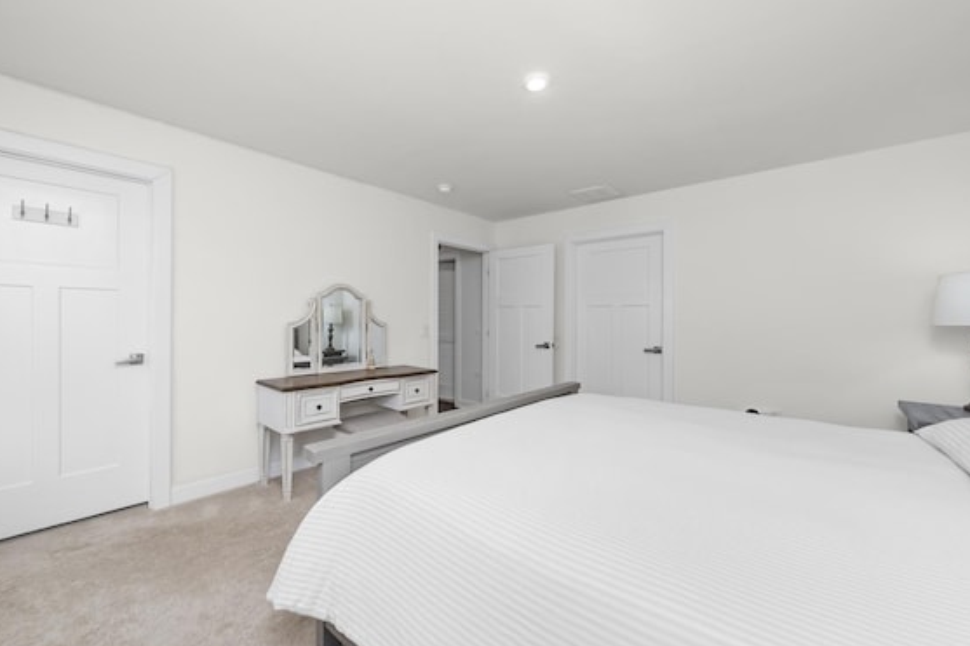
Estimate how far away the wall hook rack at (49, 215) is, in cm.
222.3
